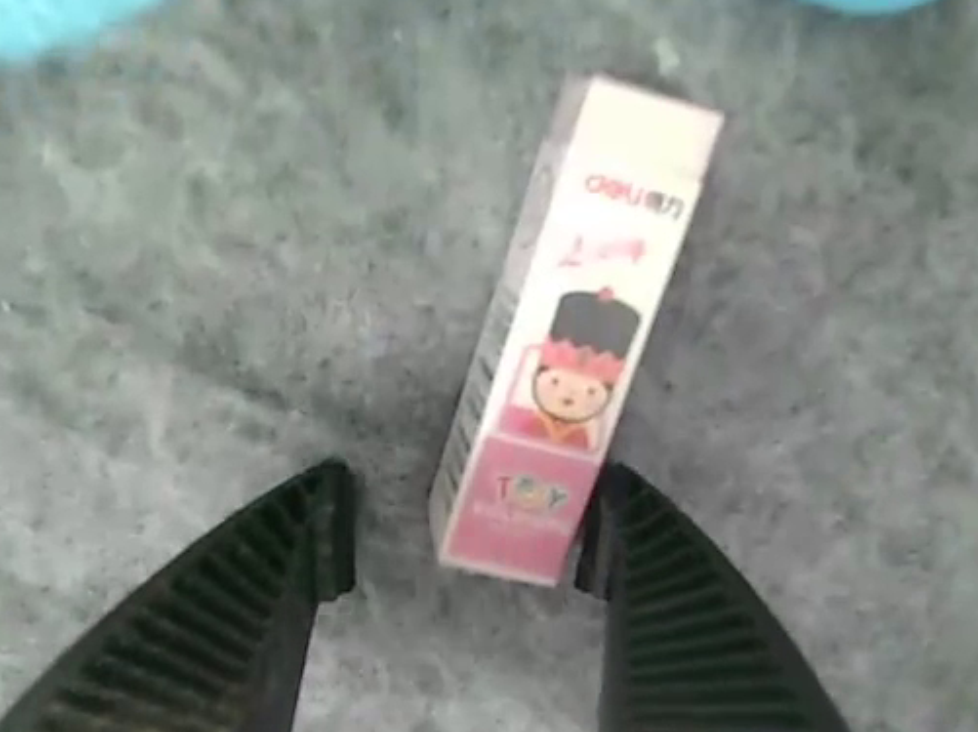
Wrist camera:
open gripper how much for the small pink-and-white rectangular box? 1.9 centimetres
How much length does the small pink-and-white rectangular box have? 5.9 centimetres
